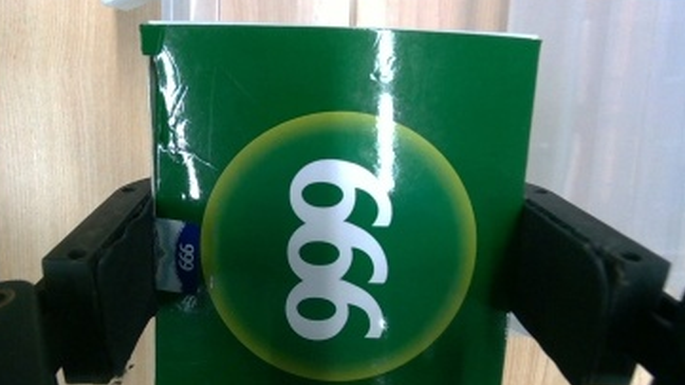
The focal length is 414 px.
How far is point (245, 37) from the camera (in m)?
0.077
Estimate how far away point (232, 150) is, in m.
0.080
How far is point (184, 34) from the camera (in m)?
0.077
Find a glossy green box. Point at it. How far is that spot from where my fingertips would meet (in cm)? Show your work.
Where the fingertips would meet: at (322, 196), depth ≈ 11.2 cm
Glossy green box: at (344, 220), depth ≈ 8.0 cm
Ahead = object depth - fingertip depth = 8.0 - 11.2 = -3.2 cm
Right of the fingertips ≈ 0.2 cm
Down from the fingertips ≈ 0.3 cm
Distance = √(ahead² + right² + down²) = √((-3.2)² + 0.2² + 0.3²) = 3.2 cm
